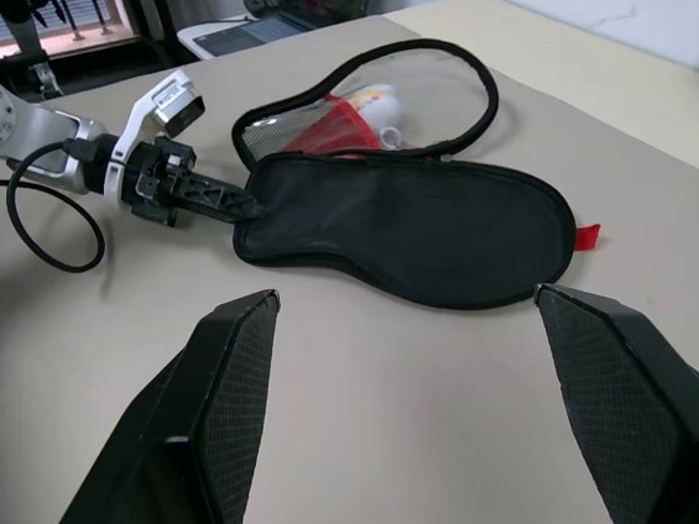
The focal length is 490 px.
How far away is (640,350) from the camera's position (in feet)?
0.227

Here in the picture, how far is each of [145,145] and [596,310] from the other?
39.4 centimetres

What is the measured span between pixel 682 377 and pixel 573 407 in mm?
26

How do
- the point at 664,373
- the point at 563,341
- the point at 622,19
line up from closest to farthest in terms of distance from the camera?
the point at 664,373, the point at 563,341, the point at 622,19

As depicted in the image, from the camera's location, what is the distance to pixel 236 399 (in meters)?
0.074

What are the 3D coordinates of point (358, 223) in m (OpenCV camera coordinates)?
(0.007, -0.033, 0.412)

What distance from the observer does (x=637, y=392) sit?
2.62 inches

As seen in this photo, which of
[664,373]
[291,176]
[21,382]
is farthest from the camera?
[291,176]

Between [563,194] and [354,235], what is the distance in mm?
202

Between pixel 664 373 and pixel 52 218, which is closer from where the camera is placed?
pixel 664 373

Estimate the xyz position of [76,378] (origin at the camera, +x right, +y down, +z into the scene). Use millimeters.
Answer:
(-183, 79, 326)

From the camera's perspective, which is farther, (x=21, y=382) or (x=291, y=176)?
(x=291, y=176)

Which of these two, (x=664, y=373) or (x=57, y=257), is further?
(x=57, y=257)

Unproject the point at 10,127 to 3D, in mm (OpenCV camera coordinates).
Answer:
(-262, -104, 375)

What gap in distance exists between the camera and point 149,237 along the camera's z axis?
0.419m

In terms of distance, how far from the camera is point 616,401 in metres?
0.072

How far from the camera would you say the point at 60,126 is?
395 mm

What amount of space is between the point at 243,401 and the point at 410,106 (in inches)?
21.63

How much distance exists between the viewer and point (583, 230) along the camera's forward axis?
39.3cm

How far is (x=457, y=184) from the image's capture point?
1.453 ft

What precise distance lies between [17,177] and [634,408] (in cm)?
43.4

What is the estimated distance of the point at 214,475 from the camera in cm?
6.5

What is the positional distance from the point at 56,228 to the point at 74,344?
0.142 metres
